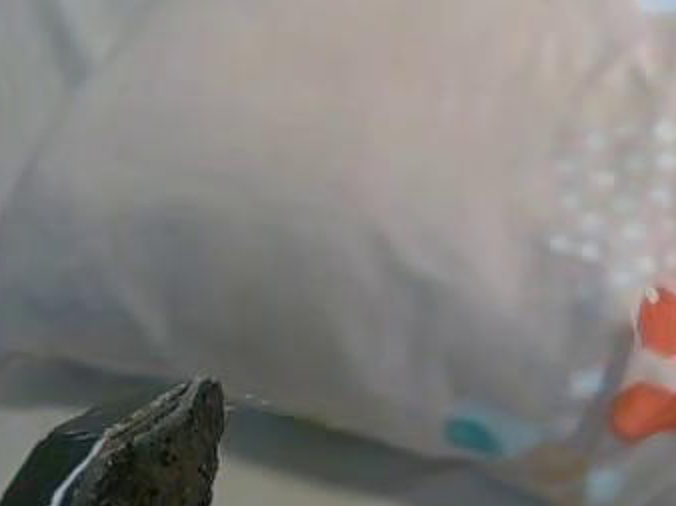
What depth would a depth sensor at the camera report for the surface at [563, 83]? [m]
The depth is 0.282 metres.
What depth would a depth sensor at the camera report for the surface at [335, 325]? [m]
The depth is 0.303 metres.
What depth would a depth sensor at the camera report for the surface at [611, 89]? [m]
The depth is 0.277 metres.
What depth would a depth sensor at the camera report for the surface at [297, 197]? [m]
The depth is 0.301 metres.
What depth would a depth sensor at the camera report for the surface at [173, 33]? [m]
The depth is 0.351 metres.
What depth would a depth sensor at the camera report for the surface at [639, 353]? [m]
The depth is 0.248 metres.
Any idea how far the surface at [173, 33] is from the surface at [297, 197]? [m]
They're about 0.102 metres apart.
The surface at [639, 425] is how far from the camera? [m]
Maybe 0.250 metres.
